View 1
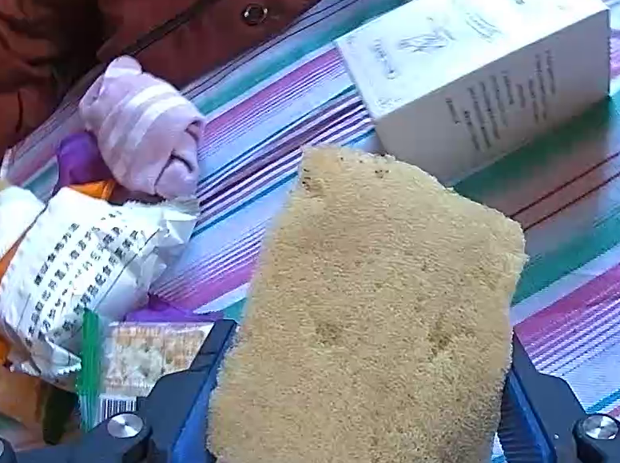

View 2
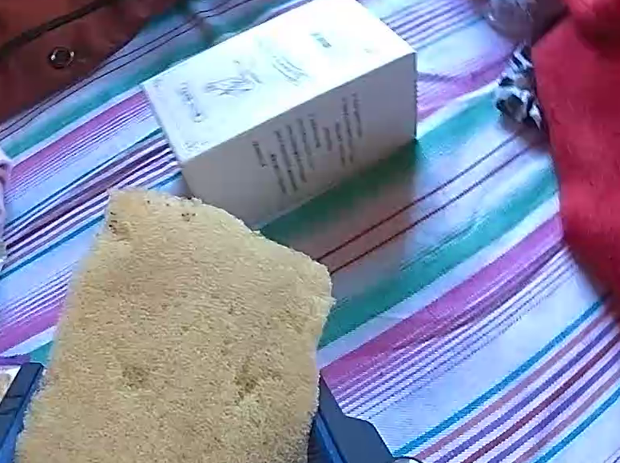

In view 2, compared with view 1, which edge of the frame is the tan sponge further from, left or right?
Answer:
right
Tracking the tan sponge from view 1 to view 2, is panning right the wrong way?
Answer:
yes
